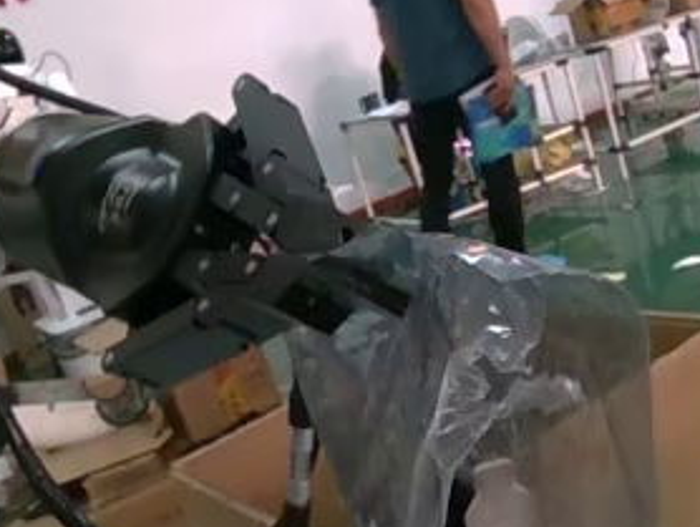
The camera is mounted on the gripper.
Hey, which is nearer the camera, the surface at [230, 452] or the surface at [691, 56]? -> The surface at [230, 452].
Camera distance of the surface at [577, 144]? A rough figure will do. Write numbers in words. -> Five hundred one centimetres.
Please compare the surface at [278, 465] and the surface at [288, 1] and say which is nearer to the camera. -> The surface at [278, 465].
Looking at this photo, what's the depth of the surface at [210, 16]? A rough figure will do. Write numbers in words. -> Five hundred eighteen centimetres.
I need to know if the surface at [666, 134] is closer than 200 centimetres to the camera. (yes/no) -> No.
